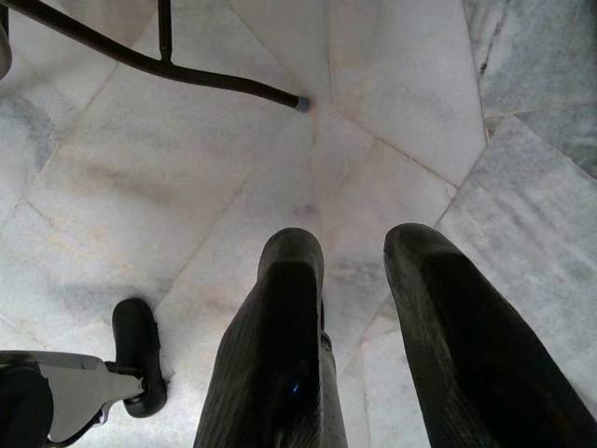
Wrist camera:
A straight line from the black table leg at <187, 70> to the pale marble floor at <187, 187> would be 7.8in long.
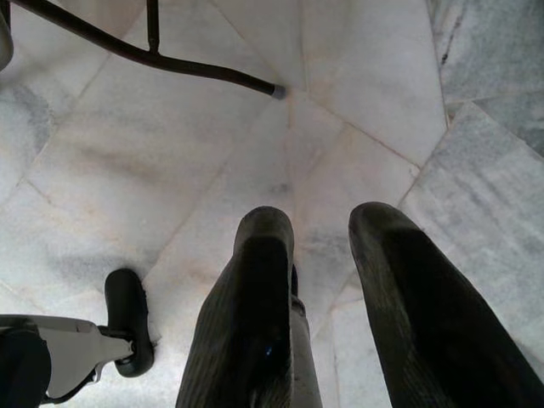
A straight line from the floor at <256, 144> to pixel <245, 94> would be 3.9in long.
